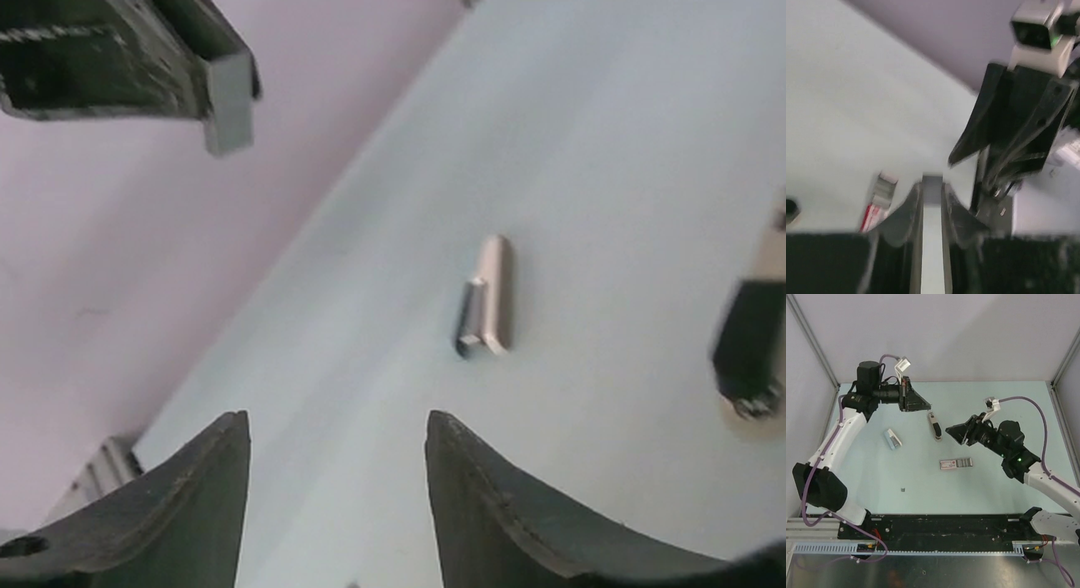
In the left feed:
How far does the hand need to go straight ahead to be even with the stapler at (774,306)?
142 mm.
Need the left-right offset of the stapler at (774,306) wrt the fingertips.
Right: 220 mm.
